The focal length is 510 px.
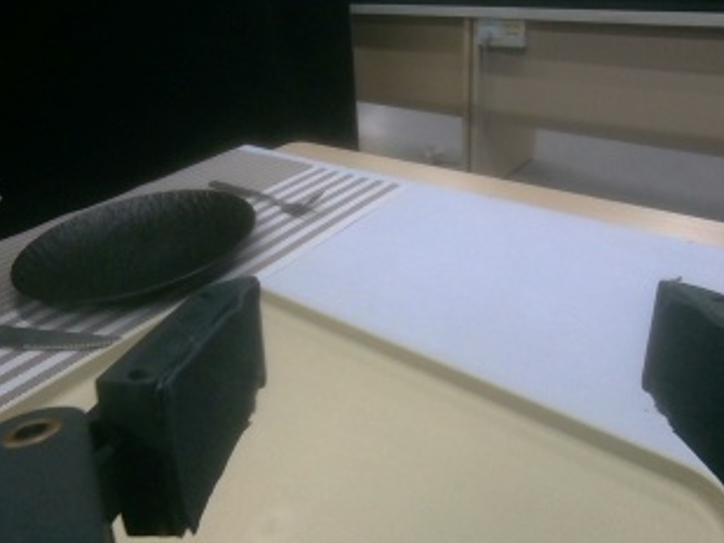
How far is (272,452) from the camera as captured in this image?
0.290m

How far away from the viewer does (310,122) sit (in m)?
0.957

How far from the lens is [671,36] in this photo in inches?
51.47

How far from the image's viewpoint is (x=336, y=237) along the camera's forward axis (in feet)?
1.645

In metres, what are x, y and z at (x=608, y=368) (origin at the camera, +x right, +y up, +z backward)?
(0.160, -0.063, -0.318)

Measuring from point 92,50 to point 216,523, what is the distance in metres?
0.621

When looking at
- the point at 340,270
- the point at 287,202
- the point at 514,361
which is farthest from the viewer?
the point at 287,202

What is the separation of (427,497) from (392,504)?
18 mm

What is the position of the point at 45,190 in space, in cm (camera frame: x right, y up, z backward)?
(-38.7, 10.0, -65.9)

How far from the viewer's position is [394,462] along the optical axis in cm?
27.5

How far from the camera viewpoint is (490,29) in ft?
5.129

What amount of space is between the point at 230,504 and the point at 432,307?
0.198m

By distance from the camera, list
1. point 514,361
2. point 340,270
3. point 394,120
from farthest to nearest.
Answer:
point 394,120 → point 340,270 → point 514,361

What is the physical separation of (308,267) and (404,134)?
1.623m

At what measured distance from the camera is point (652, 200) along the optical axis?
61.30 inches

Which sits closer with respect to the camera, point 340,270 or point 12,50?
point 340,270

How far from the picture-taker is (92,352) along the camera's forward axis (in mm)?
389

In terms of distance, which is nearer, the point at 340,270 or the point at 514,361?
the point at 514,361

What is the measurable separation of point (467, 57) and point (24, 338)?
1564mm

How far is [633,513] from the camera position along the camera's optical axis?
233mm

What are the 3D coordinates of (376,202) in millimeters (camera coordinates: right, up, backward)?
(17, 76, -560)

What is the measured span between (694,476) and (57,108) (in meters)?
0.733

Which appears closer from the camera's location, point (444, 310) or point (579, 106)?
point (444, 310)
